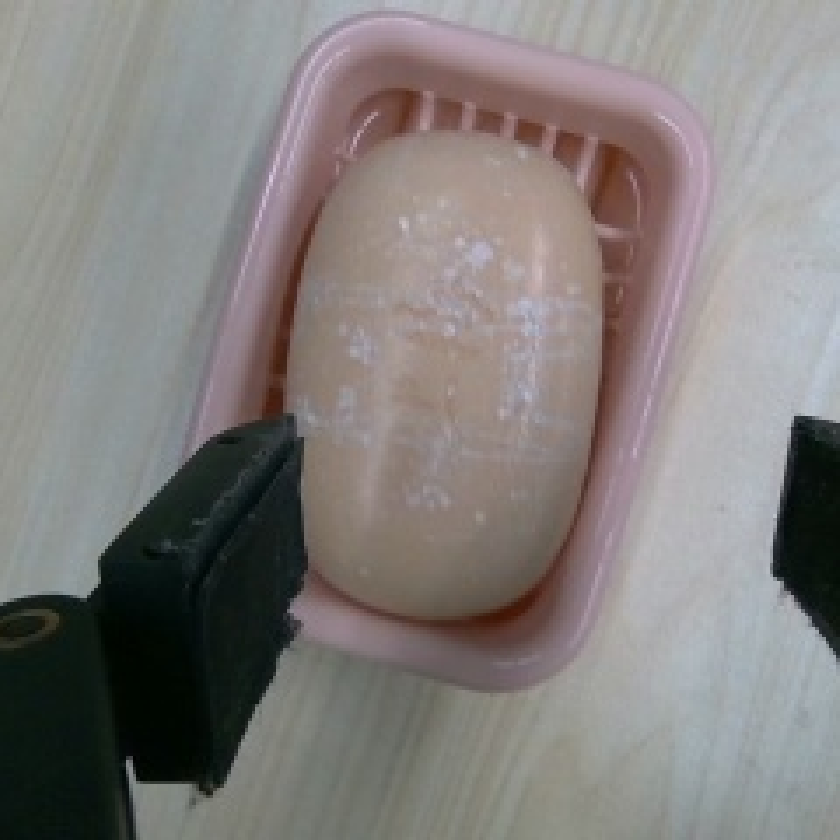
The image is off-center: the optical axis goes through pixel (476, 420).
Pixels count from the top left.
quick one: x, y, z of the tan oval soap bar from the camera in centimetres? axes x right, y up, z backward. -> [-0.6, 0.7, -13.2]
